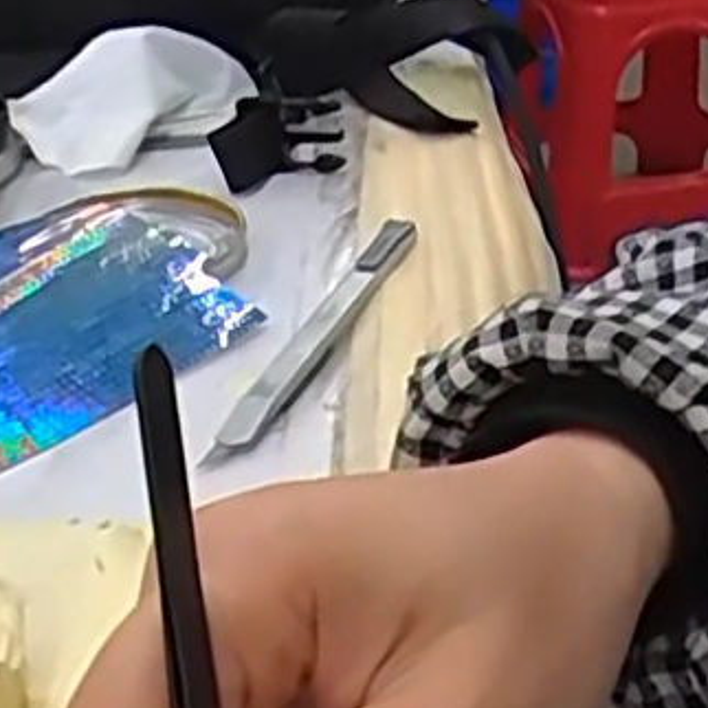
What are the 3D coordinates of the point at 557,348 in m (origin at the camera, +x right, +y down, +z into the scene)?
(0.041, -0.001, 0.262)

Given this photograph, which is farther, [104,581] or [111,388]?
[111,388]

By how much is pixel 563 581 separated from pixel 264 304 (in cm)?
23.0

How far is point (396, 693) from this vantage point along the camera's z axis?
19.1cm

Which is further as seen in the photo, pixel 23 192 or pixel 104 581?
pixel 23 192

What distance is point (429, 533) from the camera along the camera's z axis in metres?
0.200

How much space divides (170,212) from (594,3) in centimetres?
163.9

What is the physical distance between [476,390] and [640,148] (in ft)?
6.931

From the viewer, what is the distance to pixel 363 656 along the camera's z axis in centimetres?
19.3

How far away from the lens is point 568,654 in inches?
7.97

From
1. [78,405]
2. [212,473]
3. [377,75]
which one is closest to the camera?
[212,473]

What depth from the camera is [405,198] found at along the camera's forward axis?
0.486 metres

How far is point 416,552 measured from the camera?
0.196 metres

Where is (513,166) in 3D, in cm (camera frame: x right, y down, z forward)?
(6.3, -7.4, 51.4)

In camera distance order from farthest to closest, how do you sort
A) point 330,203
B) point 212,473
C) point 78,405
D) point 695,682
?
point 330,203 → point 78,405 → point 212,473 → point 695,682

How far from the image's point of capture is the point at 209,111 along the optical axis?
23.15 inches

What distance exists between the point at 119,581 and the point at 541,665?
0.462 ft

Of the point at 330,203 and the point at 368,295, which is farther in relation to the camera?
the point at 330,203

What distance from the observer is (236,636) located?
0.592 feet

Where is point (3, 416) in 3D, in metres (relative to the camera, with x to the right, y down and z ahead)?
(-0.102, 0.018, 0.373)

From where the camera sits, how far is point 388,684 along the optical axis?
7.64 inches

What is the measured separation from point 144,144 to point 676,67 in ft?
6.108

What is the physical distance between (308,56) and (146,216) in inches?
5.46
